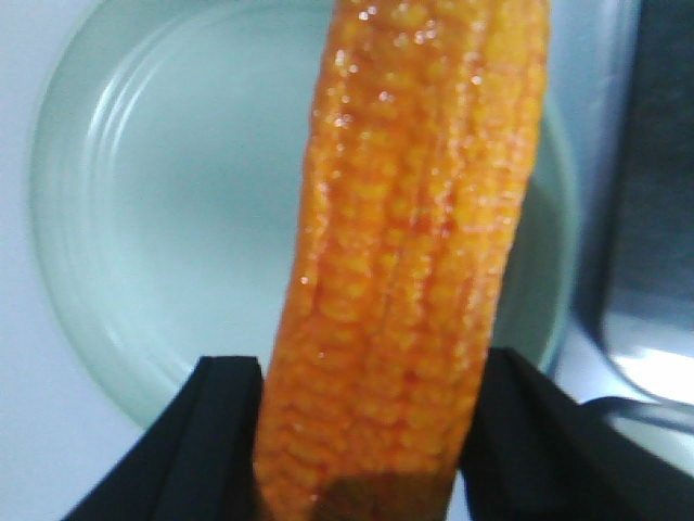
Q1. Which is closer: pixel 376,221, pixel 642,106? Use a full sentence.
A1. In this photo, of pixel 376,221 and pixel 642,106, the one closer to the camera is pixel 376,221.

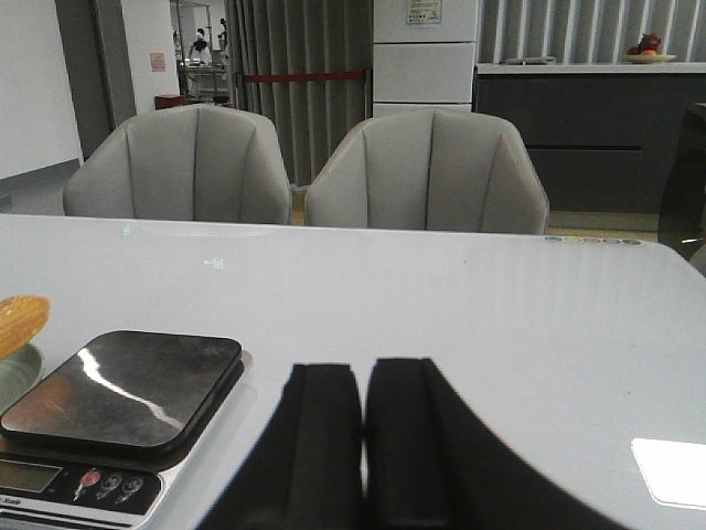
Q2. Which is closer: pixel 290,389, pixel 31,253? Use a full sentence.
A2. In this photo, of pixel 290,389 and pixel 31,253, the one closer to the camera is pixel 290,389.

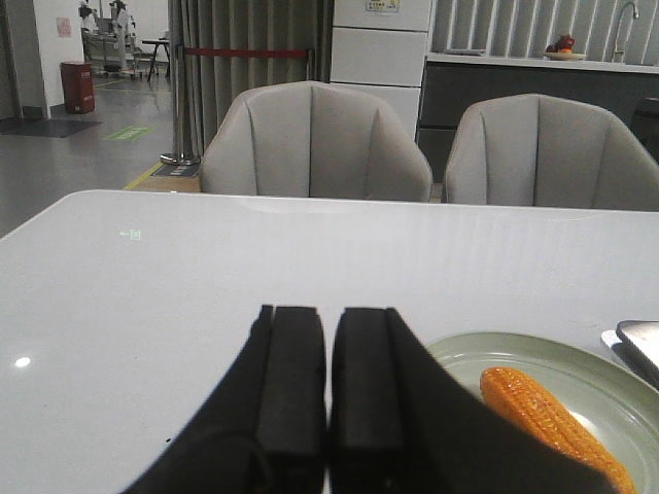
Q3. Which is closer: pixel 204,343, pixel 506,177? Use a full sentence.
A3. In this photo, of pixel 204,343 and pixel 506,177, the one closer to the camera is pixel 204,343.

